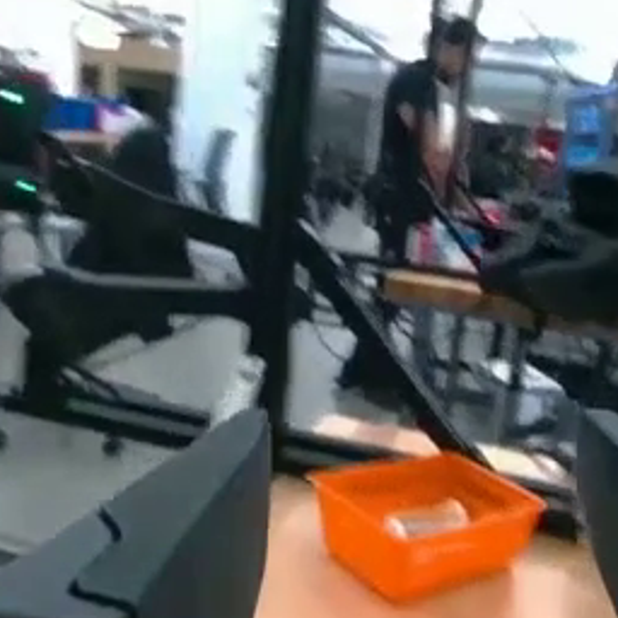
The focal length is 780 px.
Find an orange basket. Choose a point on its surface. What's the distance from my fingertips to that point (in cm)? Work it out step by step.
Where the fingertips would meet: pixel (437, 449), depth ≈ 10.9 cm
Orange basket: pixel (409, 568), depth ≈ 54.4 cm
Ahead = object depth − fingertip depth = 54.4 − 10.9 = 43.5 cm
Right of the fingertips ≈ 2.3 cm
Down from the fingertips ≈ 15.7 cm
Total distance = √(ahead² + right² + down²) = √(43.5² + 2.3² + 15.7²) = 46.3 cm
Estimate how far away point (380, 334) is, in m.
0.705
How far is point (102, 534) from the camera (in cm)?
6.9
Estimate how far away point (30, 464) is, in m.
2.557
